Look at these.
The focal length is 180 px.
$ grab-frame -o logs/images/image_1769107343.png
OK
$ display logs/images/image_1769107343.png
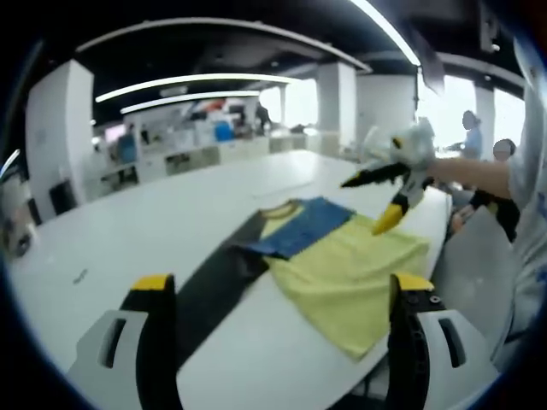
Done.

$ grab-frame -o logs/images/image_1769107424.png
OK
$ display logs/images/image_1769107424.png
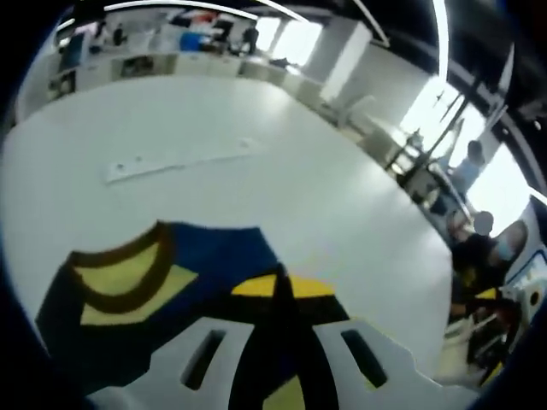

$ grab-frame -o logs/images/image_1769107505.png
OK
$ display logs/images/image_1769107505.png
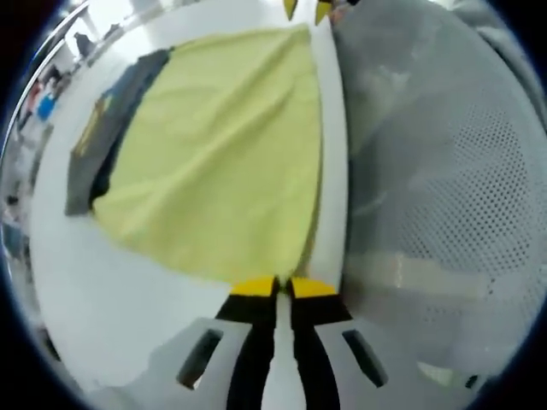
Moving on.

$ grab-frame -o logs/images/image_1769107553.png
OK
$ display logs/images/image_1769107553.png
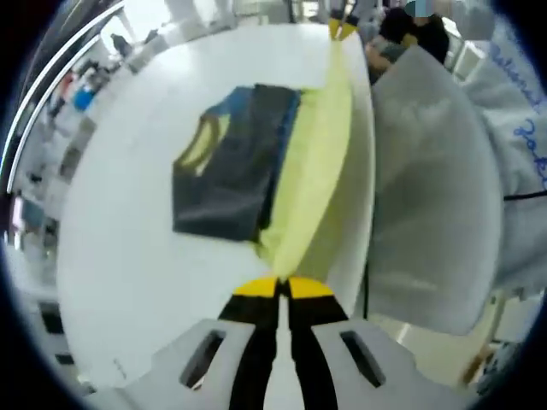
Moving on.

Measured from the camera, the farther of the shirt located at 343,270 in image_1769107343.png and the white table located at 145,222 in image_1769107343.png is the white table.
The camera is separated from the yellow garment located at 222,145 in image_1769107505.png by 14cm.
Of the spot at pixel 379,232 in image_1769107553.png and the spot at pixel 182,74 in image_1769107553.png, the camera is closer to the spot at pixel 379,232 in image_1769107553.png.
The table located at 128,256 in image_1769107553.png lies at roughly 26cm from the camera.
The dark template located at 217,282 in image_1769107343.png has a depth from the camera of 30cm.
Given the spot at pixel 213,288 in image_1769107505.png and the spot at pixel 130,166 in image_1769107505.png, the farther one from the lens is the spot at pixel 130,166 in image_1769107505.png.
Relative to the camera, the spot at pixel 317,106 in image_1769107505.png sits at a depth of 16cm.
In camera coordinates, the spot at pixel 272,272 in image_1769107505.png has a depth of 12cm.
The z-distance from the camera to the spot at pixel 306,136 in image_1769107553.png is 28cm.
